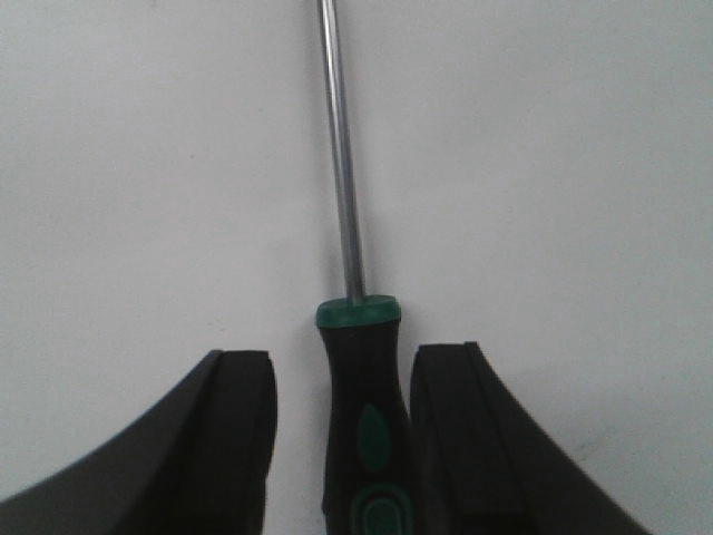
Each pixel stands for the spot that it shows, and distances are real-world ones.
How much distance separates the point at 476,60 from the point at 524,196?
46mm

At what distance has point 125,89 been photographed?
175mm

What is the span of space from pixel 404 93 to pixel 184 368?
113 mm

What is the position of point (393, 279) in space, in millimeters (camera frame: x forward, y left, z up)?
(177, -16, -12)

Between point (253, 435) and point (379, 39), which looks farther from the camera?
point (379, 39)

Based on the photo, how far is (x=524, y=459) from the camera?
0.247 ft

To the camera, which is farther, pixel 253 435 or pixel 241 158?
pixel 241 158

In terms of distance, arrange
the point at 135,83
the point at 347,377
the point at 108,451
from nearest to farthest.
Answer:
1. the point at 108,451
2. the point at 347,377
3. the point at 135,83

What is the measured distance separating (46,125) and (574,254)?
17.4cm

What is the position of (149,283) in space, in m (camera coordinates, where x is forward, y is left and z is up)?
(0.177, 0.062, -0.013)

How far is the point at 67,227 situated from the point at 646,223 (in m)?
0.186

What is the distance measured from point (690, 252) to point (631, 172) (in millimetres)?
33

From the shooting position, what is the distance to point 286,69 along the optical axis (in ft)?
0.577

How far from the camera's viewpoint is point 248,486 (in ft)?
0.250

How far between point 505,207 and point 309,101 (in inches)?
2.83

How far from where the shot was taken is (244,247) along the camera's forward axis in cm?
17.7

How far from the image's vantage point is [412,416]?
0.110 meters

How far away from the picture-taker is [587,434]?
0.181 metres

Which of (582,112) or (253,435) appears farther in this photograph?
(582,112)

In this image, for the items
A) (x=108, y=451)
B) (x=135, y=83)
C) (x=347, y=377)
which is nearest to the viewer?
(x=108, y=451)

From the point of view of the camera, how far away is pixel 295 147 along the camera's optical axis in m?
0.176

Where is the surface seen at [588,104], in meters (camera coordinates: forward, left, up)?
(0.178, -0.079, 0.045)

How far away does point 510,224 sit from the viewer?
179 mm
